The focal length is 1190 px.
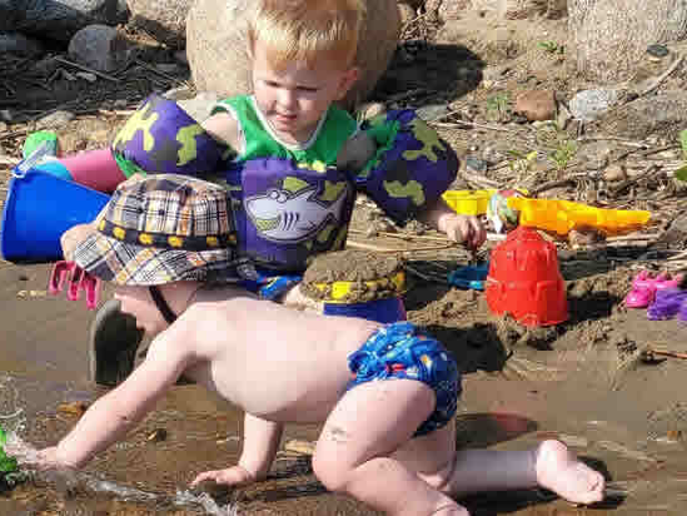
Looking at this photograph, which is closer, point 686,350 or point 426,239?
point 686,350

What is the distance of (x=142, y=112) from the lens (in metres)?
3.36

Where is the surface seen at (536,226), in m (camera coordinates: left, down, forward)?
(-0.71, -0.12, 4.41)

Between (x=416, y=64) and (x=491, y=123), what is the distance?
3.47ft

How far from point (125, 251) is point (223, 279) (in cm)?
24

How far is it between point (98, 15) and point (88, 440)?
5512 mm

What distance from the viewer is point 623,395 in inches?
131

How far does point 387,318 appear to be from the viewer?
322 cm

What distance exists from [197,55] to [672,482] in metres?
4.07

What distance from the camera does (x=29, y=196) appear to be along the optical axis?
346 centimetres

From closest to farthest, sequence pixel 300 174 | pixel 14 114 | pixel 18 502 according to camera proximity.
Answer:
pixel 18 502 < pixel 300 174 < pixel 14 114

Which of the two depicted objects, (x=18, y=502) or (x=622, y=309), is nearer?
(x=18, y=502)

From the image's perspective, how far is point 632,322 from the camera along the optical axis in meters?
3.72

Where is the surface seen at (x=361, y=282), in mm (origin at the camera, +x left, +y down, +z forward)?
(-41, 57, 2760)

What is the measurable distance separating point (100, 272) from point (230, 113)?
80 centimetres

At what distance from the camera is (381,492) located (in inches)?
97.6

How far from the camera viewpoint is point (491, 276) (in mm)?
3785

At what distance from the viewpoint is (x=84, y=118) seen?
651 centimetres

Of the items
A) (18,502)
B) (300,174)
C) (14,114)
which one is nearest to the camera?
(18,502)

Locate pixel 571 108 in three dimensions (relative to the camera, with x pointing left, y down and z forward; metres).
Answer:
(-1.10, -0.72, 5.74)

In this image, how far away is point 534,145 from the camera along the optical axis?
5.41 metres

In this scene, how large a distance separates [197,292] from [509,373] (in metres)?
1.12
